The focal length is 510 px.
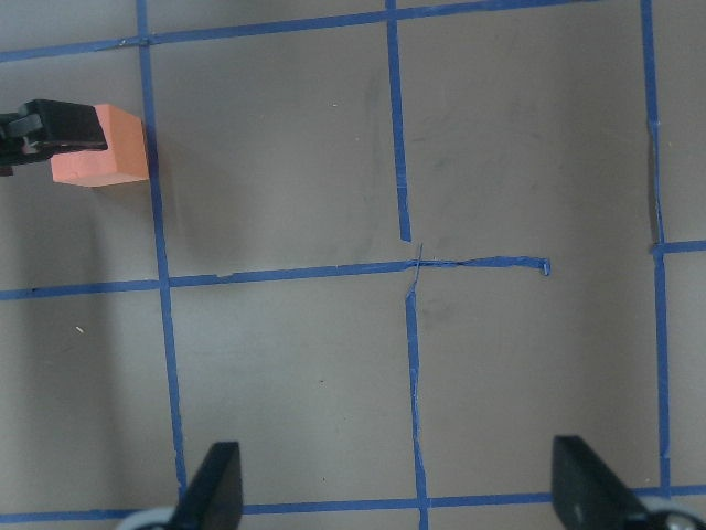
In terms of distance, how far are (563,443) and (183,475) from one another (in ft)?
1.574

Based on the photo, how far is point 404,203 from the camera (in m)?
0.496

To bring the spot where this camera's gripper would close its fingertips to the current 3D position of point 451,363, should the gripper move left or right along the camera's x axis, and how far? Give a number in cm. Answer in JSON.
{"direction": "right", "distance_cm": 8.3}

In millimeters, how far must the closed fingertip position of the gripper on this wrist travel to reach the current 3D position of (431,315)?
346

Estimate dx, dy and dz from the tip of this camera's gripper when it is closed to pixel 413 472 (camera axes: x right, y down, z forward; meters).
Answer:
(0.046, 0.147, 0.351)

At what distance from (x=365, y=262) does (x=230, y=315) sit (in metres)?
0.146

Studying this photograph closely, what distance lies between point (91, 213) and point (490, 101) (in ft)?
1.341

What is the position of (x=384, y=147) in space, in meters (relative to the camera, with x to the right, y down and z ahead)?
(0.029, -0.115, 0.493)

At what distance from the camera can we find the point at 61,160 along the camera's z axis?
17.81 inches

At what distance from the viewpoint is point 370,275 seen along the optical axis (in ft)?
1.647

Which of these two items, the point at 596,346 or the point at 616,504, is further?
the point at 596,346

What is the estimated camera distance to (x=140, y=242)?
51.4 cm

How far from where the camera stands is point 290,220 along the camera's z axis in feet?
1.652

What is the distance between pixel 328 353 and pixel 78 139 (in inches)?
11.24

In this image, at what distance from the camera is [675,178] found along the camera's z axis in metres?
0.479

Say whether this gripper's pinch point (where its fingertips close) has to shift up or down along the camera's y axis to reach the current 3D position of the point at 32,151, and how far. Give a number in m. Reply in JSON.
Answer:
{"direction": "up", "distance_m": 0.139}

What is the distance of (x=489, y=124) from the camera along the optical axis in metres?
0.486

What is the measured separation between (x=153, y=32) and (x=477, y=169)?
342 mm

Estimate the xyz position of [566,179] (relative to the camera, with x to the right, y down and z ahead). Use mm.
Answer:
(201, -83, 485)

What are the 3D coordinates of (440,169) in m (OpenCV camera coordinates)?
(0.083, -0.094, 0.492)

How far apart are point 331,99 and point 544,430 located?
382 millimetres

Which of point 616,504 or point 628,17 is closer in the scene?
point 616,504

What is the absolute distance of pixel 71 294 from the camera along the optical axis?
0.522m

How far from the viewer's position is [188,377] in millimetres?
520
